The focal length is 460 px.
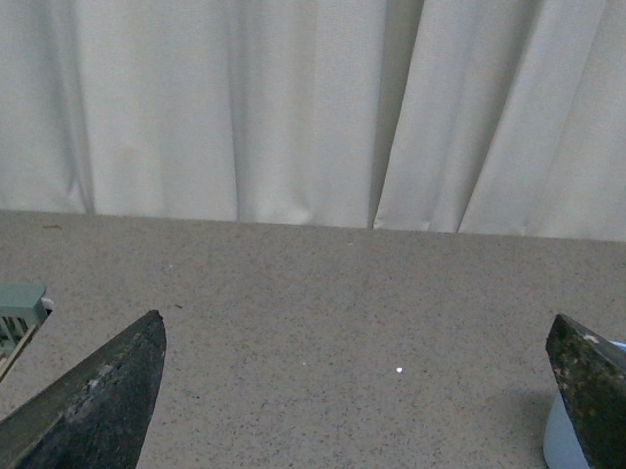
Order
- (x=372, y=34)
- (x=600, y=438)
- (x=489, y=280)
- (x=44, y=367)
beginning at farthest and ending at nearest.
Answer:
1. (x=489, y=280)
2. (x=372, y=34)
3. (x=44, y=367)
4. (x=600, y=438)

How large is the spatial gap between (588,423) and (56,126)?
2.212ft

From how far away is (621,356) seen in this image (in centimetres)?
8.2

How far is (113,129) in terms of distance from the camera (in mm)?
592

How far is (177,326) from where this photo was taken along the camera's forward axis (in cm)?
47.6

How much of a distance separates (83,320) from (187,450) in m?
0.201

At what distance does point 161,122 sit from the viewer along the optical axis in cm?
58.7

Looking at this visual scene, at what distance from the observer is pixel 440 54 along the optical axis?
1.758ft

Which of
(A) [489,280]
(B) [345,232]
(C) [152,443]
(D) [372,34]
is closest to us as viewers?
(C) [152,443]

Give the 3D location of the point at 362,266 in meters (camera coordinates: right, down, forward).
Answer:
(0.062, 0.041, 0.585)

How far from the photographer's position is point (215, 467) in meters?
0.349

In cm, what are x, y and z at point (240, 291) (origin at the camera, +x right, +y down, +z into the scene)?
(-8.3, 6.6, 52.8)

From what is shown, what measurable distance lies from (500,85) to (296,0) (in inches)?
10.53

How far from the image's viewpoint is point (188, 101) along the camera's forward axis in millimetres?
572

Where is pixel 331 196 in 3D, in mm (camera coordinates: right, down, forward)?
(25, -52, 645)

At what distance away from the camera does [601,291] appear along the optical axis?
0.573m

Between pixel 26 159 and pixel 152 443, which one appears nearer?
pixel 152 443

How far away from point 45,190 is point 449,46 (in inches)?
22.28

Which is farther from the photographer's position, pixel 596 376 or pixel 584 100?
pixel 584 100

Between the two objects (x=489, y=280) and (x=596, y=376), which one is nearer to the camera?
(x=596, y=376)

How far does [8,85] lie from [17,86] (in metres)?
0.010

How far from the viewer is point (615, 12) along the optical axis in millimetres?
529

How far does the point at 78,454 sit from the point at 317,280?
0.489 metres
